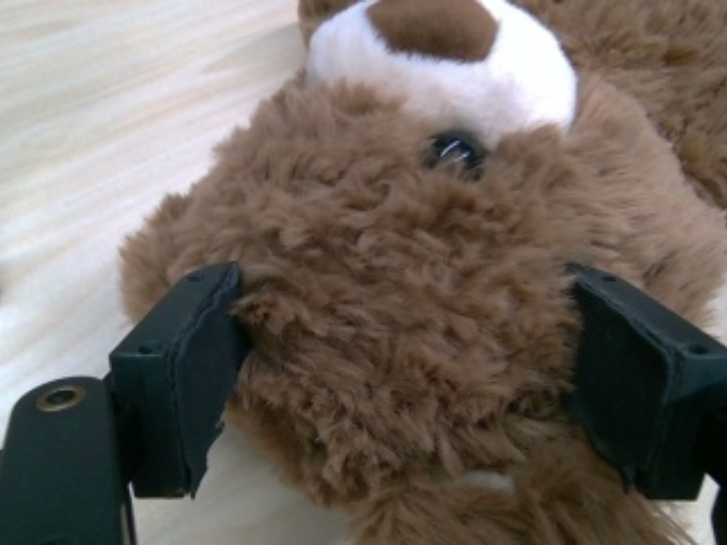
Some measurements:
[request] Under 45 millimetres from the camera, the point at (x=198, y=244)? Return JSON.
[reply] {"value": false}
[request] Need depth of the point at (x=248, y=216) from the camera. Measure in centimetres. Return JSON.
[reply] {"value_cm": 10.3}
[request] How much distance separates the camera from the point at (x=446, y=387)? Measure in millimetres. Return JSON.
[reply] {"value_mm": 90}
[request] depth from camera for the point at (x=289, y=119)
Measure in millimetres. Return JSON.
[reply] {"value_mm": 115}
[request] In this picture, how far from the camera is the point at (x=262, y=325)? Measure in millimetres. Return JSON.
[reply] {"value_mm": 97}
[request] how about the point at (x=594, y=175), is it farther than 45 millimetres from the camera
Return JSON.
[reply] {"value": true}
